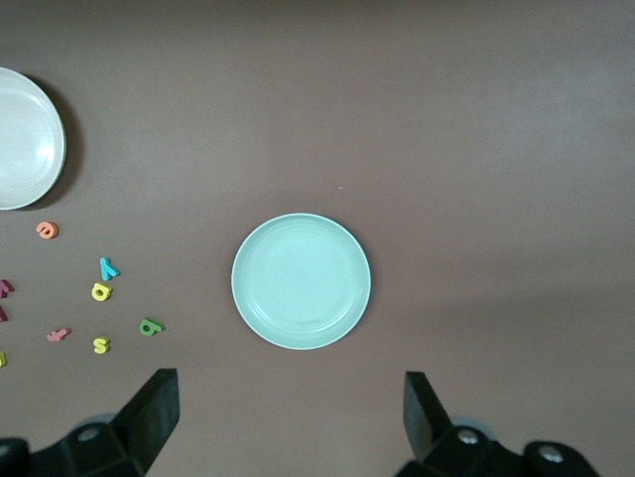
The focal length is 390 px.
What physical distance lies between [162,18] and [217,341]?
18.71 inches

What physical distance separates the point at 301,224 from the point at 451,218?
216mm

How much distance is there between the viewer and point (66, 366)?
611 millimetres

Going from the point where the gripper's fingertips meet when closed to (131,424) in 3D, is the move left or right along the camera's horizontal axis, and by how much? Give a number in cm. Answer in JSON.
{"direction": "left", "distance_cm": 4.5}

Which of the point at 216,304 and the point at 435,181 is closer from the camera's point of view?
the point at 435,181

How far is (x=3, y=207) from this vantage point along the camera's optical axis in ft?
1.841

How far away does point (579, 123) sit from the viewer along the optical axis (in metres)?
0.525

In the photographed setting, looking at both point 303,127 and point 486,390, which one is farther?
point 486,390

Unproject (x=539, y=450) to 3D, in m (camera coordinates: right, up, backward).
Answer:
(0.056, -0.054, -0.097)

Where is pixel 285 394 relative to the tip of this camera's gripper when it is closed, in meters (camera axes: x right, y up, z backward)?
(-0.044, -0.180, -0.434)

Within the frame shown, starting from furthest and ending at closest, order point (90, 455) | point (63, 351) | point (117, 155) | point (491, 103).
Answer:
1. point (63, 351)
2. point (117, 155)
3. point (491, 103)
4. point (90, 455)

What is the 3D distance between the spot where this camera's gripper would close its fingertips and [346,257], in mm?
396

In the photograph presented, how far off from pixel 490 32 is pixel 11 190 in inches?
28.49

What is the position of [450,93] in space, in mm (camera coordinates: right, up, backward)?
(181, 202, -528)

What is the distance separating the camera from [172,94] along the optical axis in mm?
547

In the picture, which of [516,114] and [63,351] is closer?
[516,114]

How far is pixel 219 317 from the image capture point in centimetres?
58.7

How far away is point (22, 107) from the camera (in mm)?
550

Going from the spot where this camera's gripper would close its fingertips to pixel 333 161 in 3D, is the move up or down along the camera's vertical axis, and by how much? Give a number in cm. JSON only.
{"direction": "up", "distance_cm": 17.2}

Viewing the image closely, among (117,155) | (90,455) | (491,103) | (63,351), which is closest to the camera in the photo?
(90,455)

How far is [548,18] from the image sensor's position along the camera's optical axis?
1.674 feet

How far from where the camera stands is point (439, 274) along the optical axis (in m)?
0.561

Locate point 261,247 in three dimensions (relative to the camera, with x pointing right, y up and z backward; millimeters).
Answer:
(-85, -11, -559)

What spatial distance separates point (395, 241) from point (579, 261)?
0.267 m

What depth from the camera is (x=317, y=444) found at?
23.87 inches

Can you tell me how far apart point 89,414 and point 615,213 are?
86.1 cm

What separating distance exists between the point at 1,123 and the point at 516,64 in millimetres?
736
